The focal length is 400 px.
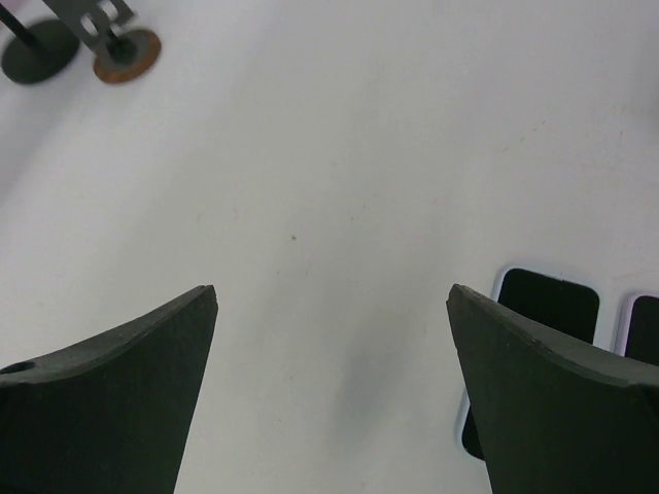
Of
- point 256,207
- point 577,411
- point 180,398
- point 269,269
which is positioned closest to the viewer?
point 577,411

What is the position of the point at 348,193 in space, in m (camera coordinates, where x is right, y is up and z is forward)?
(0.014, 0.054, 0.386)

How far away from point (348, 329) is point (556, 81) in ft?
1.03

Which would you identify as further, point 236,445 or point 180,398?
point 236,445

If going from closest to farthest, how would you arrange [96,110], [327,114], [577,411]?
1. [577,411]
2. [327,114]
3. [96,110]

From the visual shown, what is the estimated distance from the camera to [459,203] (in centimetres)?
36.2

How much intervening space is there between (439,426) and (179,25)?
0.56 metres

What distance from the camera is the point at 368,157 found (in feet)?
1.30

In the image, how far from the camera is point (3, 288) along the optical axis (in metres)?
0.42

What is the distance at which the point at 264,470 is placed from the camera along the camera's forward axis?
0.31m

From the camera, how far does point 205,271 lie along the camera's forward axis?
0.38m

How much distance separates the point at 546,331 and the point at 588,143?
338 mm

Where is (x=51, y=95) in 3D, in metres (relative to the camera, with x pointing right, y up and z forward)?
(-0.370, 0.204, 0.522)

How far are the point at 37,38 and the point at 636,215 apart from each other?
73.2 centimetres

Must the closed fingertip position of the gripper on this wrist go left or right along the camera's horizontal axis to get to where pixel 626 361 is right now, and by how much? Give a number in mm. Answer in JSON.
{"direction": "right", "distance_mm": 59}

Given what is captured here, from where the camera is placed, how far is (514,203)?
352 millimetres

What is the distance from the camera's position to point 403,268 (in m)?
0.35

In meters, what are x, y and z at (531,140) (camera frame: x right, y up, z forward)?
(0.184, 0.102, 0.372)

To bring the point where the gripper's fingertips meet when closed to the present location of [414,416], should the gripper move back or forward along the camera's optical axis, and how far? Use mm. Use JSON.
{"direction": "forward", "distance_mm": 153}

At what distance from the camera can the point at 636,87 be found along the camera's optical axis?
373 mm

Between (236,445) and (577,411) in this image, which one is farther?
(236,445)

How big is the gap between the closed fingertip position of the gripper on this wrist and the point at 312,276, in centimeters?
21.2

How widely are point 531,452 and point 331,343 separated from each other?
0.25 meters

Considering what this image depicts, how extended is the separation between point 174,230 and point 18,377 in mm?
357

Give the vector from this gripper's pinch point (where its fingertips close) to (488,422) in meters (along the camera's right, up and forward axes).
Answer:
(0.045, -0.032, -0.037)

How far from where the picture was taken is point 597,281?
0.32m

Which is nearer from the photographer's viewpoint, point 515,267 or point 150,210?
point 515,267
